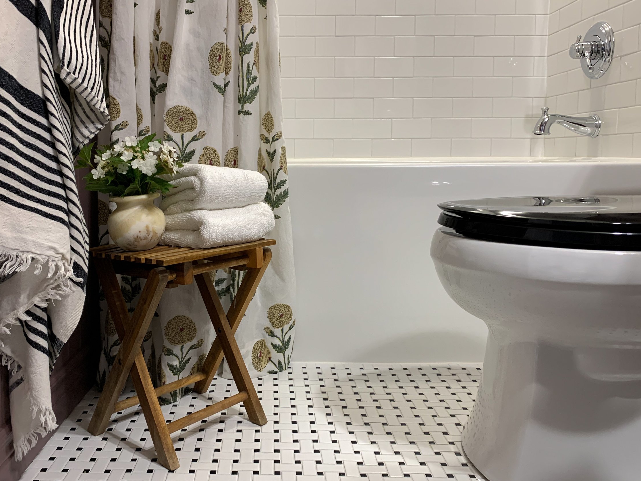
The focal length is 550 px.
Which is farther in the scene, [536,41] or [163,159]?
[536,41]

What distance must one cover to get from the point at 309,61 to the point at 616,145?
1236 millimetres

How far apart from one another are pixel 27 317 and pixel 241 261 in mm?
461

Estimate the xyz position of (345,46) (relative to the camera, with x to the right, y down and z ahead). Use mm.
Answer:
(104, -824, 2323)

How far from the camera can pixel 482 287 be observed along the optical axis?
95 cm

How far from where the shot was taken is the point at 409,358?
65.2 inches

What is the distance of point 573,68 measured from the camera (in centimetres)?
216

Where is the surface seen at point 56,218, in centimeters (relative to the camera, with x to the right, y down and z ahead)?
(-42, -4, 88)

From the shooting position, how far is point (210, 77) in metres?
1.41

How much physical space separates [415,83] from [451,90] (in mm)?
156

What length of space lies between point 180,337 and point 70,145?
24.8 inches

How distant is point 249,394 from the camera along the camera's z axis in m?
1.27

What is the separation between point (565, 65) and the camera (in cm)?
222

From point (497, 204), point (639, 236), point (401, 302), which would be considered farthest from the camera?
point (401, 302)

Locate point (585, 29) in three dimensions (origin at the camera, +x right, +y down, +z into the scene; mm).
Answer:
(1001, -797, 2072)

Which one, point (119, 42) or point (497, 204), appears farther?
point (119, 42)

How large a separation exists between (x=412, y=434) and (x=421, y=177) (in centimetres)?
70

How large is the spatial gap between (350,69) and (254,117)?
0.97m

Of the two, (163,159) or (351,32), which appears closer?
(163,159)

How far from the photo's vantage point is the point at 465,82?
236 centimetres

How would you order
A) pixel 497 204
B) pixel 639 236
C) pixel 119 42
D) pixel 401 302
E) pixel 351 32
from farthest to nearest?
pixel 351 32, pixel 401 302, pixel 119 42, pixel 497 204, pixel 639 236

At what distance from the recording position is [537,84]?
2.38m

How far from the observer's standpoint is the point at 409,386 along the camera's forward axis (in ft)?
4.95
